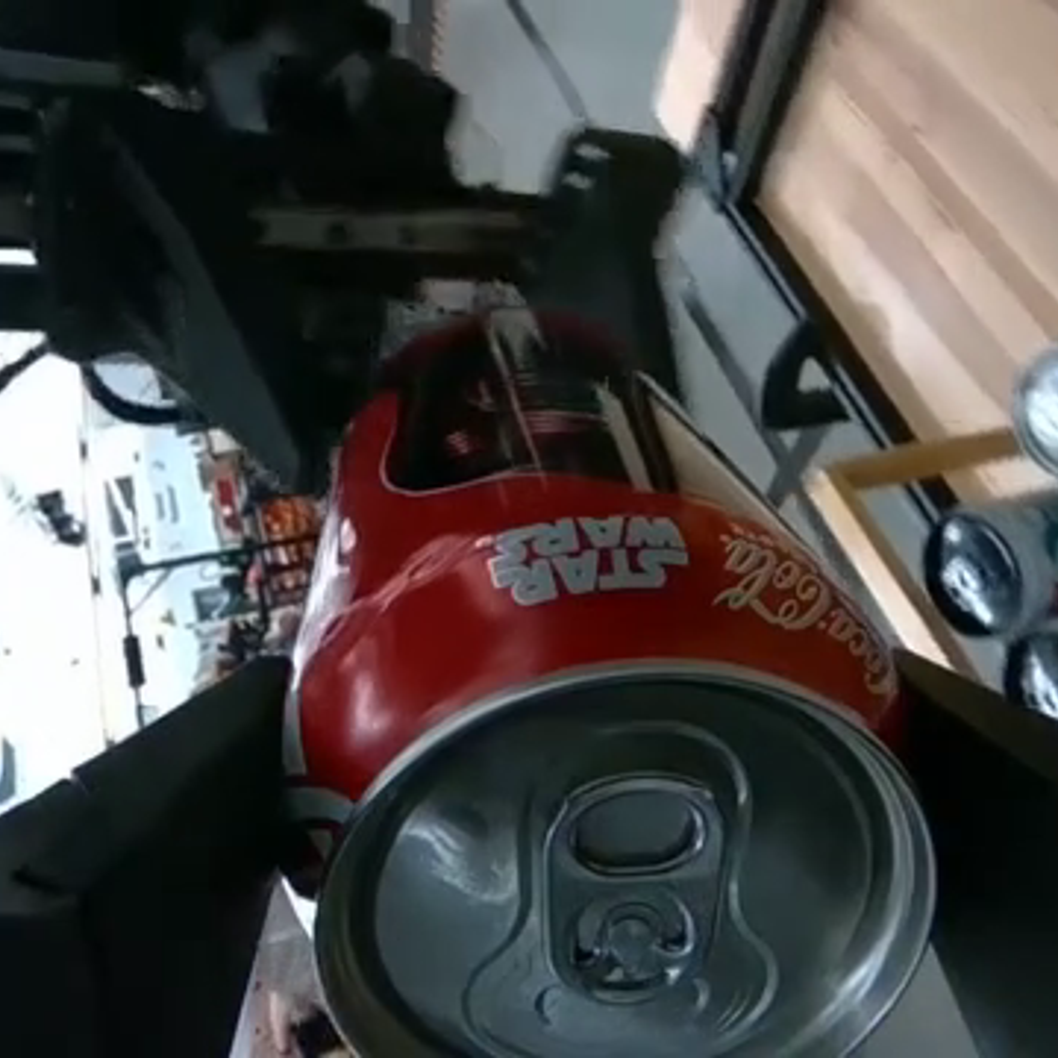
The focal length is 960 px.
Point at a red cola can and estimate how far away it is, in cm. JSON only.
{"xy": [603, 809], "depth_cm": 8.3}
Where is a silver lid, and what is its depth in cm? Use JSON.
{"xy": [630, 877], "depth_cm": 8.6}
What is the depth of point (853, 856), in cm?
8.7
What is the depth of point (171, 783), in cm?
7.4
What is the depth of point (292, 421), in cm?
15.8
